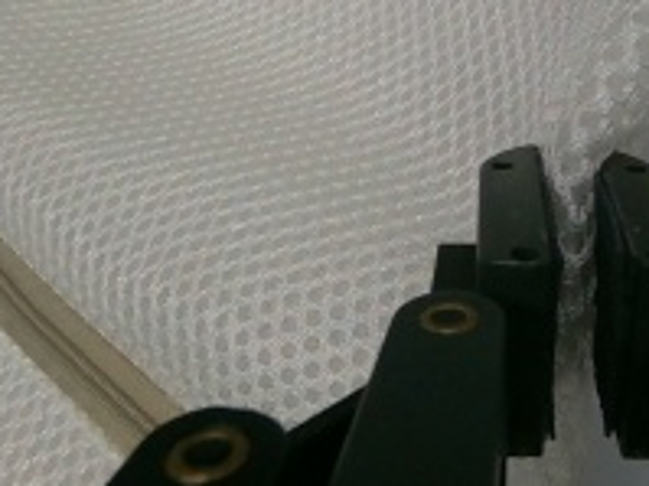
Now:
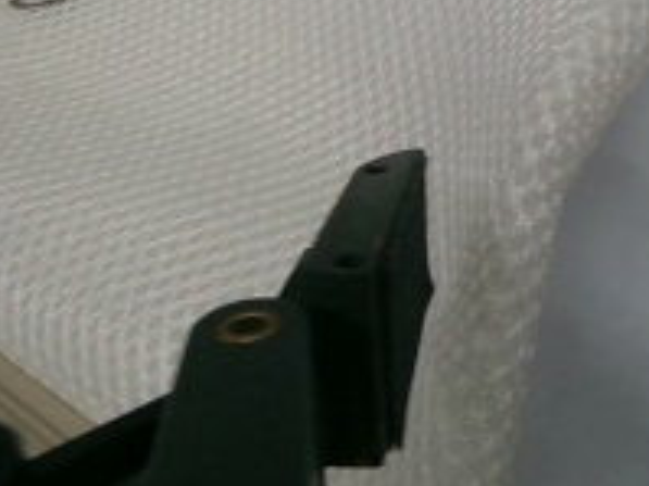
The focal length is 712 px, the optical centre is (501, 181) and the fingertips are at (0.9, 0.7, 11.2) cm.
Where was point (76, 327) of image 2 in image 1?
[147, 295]
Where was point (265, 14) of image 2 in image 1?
out of view
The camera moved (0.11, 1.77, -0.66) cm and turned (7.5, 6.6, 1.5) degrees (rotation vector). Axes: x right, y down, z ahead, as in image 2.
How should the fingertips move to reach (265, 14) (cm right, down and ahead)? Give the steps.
Same point in image 1: out of view, so can't triangulate
Estimated depth ≈ 18.3 cm
Right of the camera = (x − centre x) × depth / focal length = (265 − 501) × 18.3 / 712 = -6.1 cm
Down from the camera = (y − centre y) × depth / focal length = (14 − 181) × 18.3 / 712 = -4.3 cm
Offset = (right, down, depth) − fingertips = (-6.1, -4.3, 18.3) − (0.9, 0.7, 11.2) = (-7.0, -5.0, 7.1) cm
Between the fingers? no
